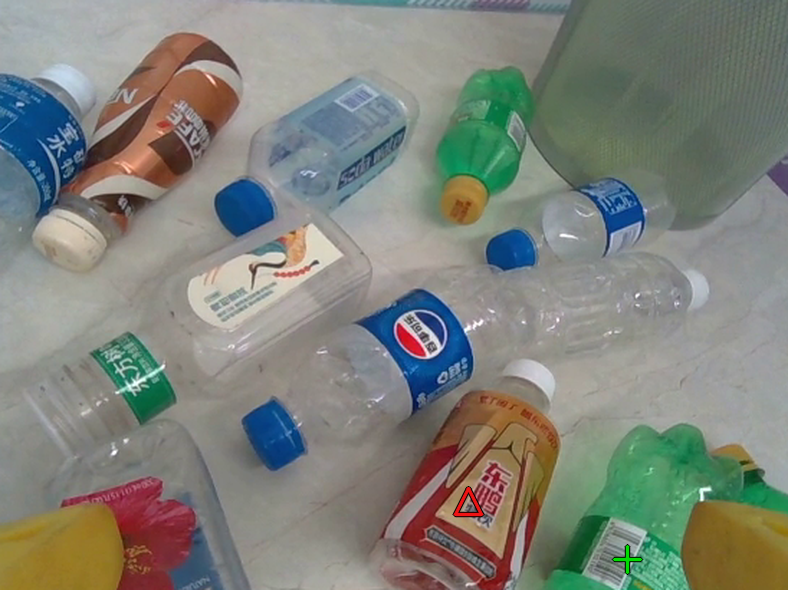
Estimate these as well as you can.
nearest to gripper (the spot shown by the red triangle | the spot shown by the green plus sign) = The spot shown by the red triangle.
